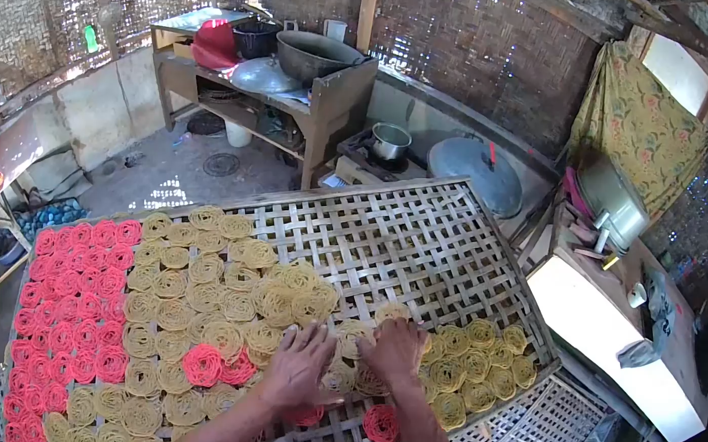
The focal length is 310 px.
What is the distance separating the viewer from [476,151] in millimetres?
1156

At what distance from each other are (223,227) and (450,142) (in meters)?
0.93

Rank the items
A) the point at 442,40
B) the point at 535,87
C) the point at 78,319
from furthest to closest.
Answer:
the point at 442,40 > the point at 535,87 > the point at 78,319

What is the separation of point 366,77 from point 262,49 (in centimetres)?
61.4

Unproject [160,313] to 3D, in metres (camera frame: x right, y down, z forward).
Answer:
(-0.334, 0.164, 0.452)

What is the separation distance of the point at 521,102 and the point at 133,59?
2198 millimetres

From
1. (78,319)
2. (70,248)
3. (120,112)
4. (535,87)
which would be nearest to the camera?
(78,319)

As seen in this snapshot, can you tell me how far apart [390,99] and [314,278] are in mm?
1276

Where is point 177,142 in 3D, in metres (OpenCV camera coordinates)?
(-1.267, -0.584, 1.952)

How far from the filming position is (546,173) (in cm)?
132.6

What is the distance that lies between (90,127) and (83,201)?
0.50 m

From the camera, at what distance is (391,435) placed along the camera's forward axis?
40.4 centimetres

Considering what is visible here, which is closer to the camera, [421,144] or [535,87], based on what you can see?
[535,87]

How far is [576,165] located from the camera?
1047 mm

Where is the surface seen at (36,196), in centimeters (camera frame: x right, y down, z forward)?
(-190.5, -16.5, 113.1)

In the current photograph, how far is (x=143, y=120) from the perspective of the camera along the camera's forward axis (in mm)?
1791

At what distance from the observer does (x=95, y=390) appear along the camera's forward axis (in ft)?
1.04

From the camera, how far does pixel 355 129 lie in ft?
5.37

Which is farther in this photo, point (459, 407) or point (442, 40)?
point (442, 40)

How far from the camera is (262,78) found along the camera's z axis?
133.2cm

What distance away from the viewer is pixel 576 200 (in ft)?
2.94

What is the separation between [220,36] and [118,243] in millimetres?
1353

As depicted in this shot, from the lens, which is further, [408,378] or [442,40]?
[442,40]
